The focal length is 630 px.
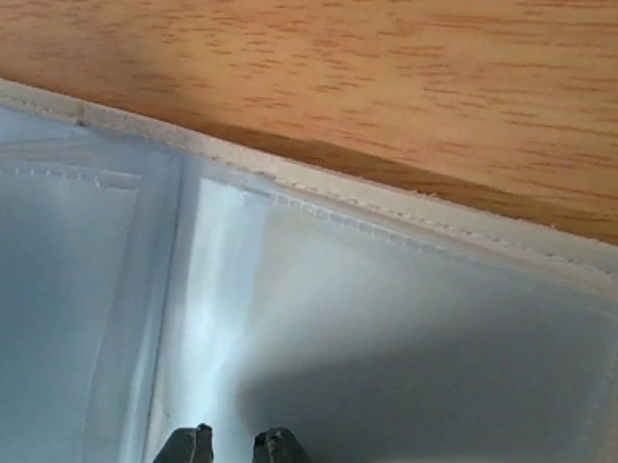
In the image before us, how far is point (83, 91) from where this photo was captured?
11.0 centimetres

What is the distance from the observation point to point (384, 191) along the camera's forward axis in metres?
0.086

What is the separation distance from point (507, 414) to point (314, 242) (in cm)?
3.4

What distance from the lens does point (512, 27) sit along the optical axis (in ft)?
0.253

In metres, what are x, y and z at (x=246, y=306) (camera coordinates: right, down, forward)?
(-0.010, 0.012, 0.098)

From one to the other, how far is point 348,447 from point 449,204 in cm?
3.9

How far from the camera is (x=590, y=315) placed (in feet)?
0.255

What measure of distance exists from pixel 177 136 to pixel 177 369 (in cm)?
4.0

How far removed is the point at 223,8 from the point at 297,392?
0.195 ft

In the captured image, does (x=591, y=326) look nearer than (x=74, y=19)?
Yes

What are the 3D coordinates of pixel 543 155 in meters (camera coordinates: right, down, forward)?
(0.027, -0.009, 0.078)

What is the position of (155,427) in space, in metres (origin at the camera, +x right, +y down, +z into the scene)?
(-0.028, 0.035, 0.110)

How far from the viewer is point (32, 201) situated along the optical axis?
8.7cm

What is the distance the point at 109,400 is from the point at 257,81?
61 mm

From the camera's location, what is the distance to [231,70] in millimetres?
95

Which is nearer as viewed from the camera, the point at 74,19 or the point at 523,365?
the point at 523,365

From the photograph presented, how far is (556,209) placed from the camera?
0.258 ft

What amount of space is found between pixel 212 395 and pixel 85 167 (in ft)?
0.141

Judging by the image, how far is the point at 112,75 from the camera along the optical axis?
4.19 inches

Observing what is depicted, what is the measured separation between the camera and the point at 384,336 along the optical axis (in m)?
0.089
